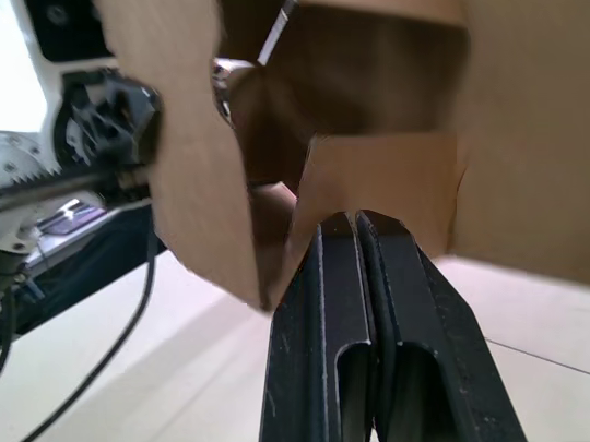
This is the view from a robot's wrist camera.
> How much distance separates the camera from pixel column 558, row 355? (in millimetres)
302 millimetres.
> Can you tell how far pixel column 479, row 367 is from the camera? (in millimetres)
58 millimetres.
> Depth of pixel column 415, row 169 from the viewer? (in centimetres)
10.6 centimetres.
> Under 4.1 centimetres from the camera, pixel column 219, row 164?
No.
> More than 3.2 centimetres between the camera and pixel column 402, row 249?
Yes.
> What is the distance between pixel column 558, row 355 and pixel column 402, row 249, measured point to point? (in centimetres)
30.3 centimetres.
